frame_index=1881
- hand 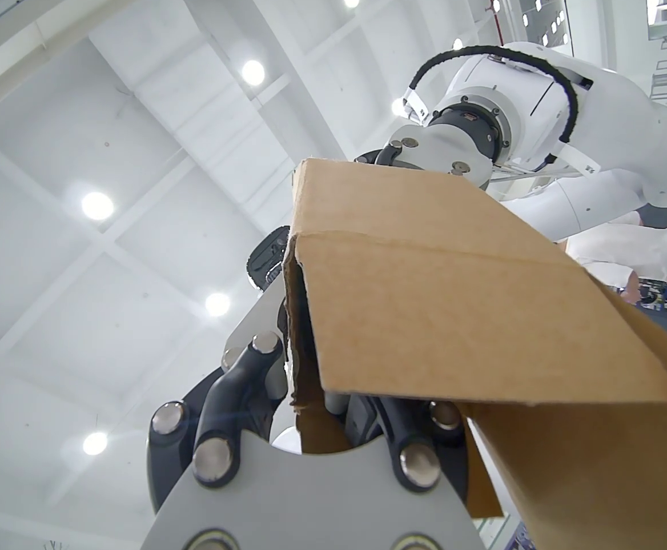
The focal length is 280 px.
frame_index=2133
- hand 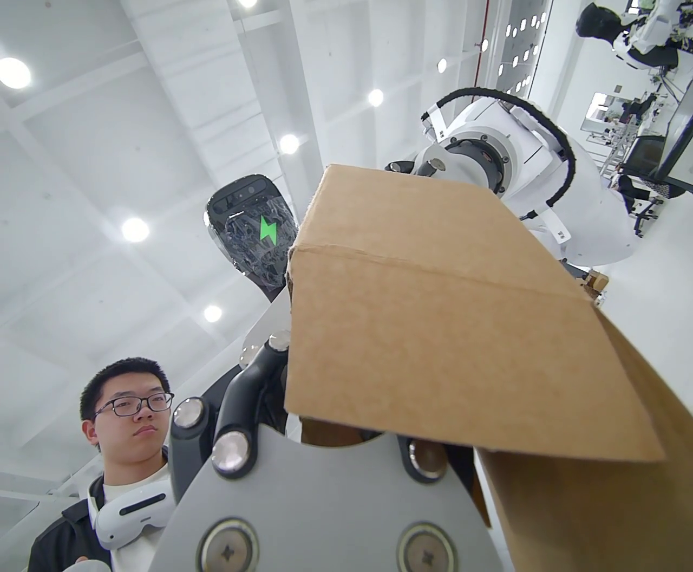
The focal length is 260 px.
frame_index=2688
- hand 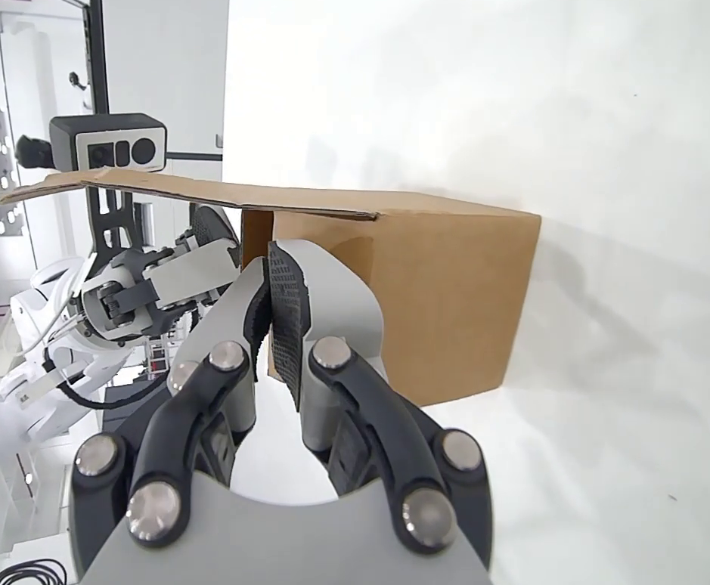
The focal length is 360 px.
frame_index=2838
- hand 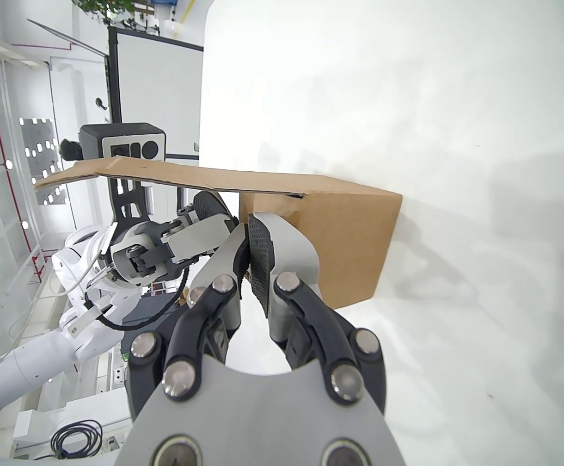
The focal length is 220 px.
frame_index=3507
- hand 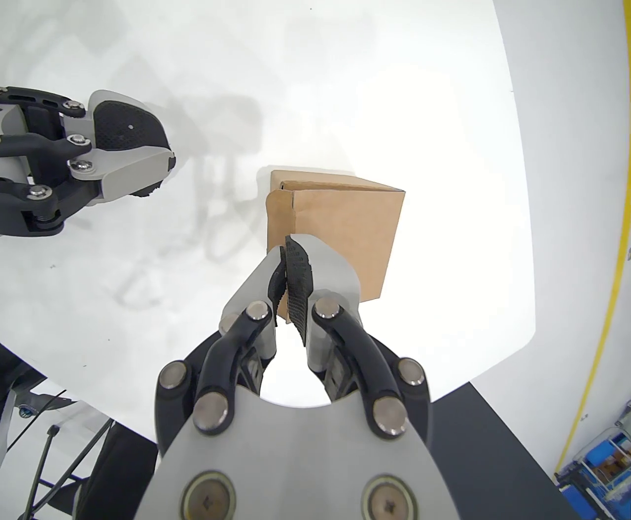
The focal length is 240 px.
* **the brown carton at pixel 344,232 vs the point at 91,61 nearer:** brown carton at pixel 344,232
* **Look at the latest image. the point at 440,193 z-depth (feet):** 0.8
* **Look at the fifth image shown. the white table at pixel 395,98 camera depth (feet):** 0.7
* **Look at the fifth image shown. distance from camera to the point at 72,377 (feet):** 0.8
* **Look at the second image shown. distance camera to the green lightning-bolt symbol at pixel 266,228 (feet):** 1.5
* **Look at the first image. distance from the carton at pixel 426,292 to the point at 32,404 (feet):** 17.6
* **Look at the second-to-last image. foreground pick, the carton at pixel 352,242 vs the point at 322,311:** point at 322,311
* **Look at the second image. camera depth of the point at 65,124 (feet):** 7.8
